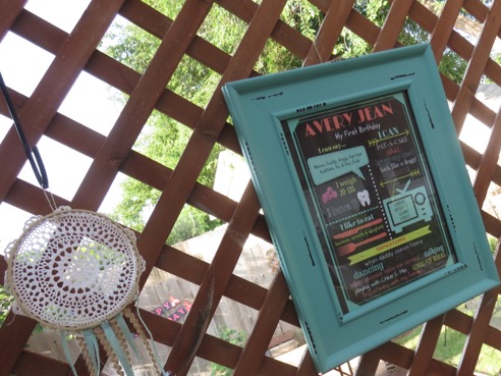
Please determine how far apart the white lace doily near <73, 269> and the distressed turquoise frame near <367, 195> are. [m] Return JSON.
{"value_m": 0.4}
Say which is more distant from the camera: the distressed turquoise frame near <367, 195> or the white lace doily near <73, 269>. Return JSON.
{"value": "distressed turquoise frame"}
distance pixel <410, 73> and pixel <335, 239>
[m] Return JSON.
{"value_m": 0.3}
